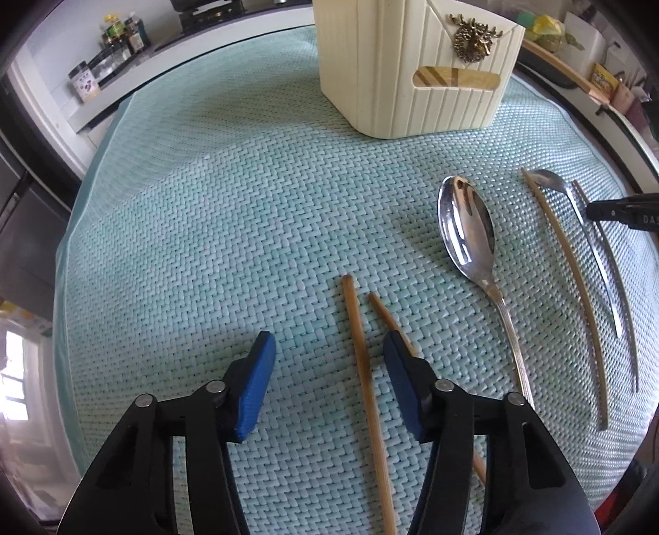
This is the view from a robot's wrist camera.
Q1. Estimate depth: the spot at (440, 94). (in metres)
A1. 0.146

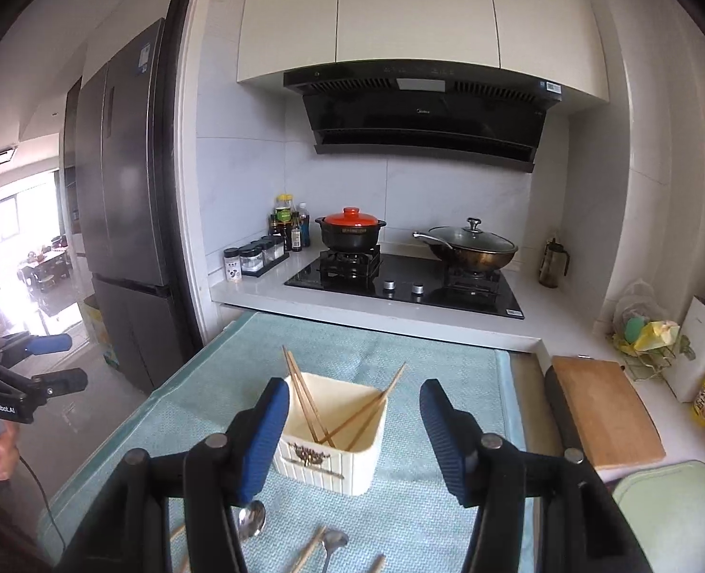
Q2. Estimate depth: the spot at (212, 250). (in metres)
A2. 0.919

